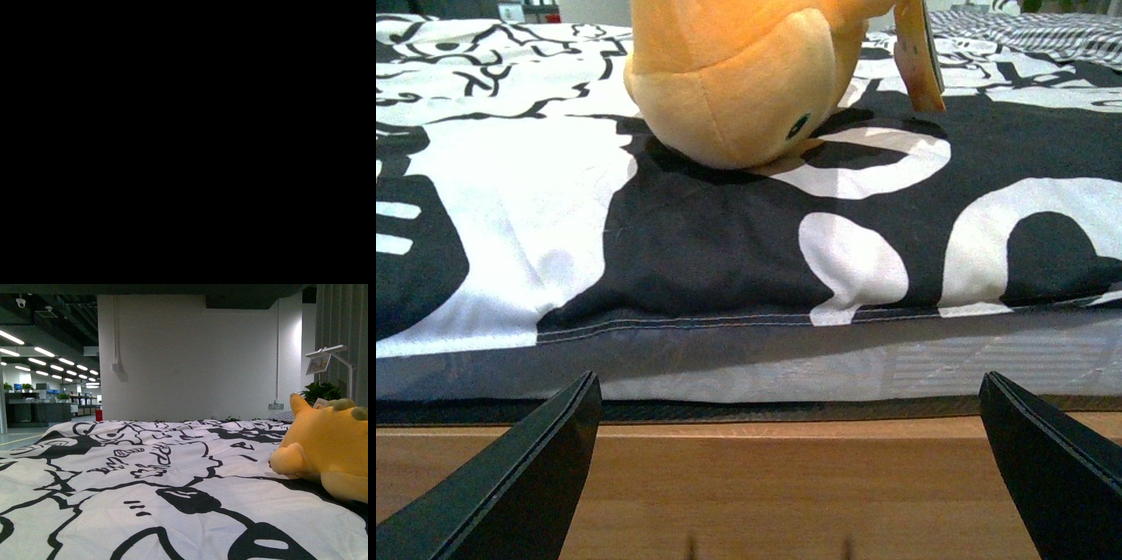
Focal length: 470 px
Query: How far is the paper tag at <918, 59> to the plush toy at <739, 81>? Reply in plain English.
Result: Straight line: 158 mm.
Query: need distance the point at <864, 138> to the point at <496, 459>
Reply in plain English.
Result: 262 mm
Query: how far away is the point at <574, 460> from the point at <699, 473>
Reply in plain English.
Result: Approximately 171 mm.
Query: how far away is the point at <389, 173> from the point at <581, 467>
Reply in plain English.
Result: Estimated: 230 mm.
